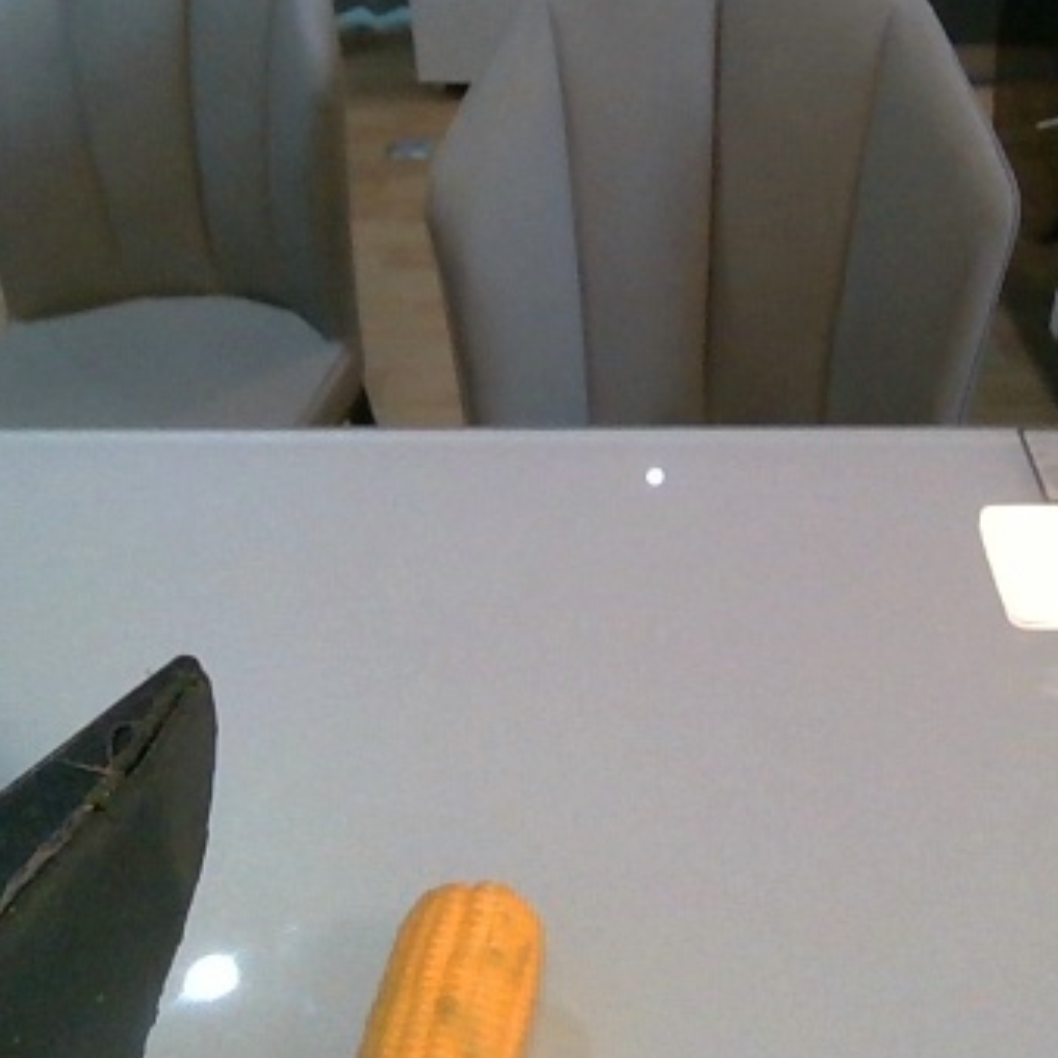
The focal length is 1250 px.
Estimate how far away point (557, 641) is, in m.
0.636
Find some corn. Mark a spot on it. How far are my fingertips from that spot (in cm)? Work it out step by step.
Where the fingertips would meet: pixel (719, 712), depth ≈ 10.0 cm
Corn: pixel (441, 1028), depth ≈ 37.7 cm
Forward = object depth - fingertip depth = 37.7 - 10.0 = 27.7 cm
Right of the fingertips ≈ -6.3 cm
Down from the fingertips ≈ 15.9 cm
Total distance = √(forward² + right² + down²) = √(27.7² + (-6.3)² + 15.9²) = 32.6 cm
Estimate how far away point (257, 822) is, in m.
0.528
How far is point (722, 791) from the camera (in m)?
0.546
